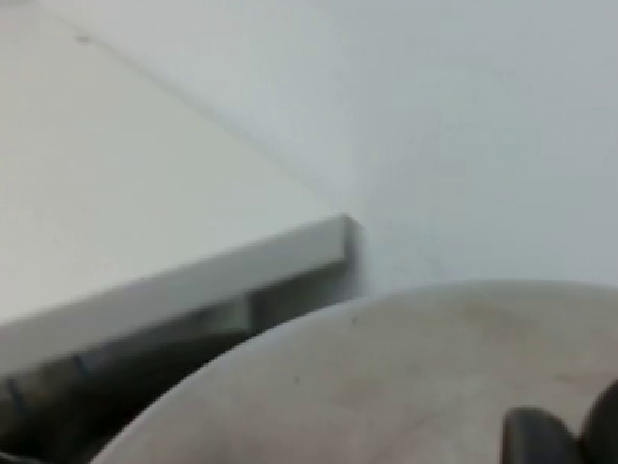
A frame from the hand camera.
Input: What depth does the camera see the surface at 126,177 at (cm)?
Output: About 68.0 centimeters from the camera.
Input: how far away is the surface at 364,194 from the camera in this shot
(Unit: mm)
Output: Maybe 610 millimeters.
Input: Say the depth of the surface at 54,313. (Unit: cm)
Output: That's 55.0 centimeters.
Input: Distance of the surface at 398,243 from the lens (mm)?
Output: Depth: 596 millimeters.
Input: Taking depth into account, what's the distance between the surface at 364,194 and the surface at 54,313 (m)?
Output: Looks like 0.205 meters.
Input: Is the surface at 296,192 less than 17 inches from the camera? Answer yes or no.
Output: No.
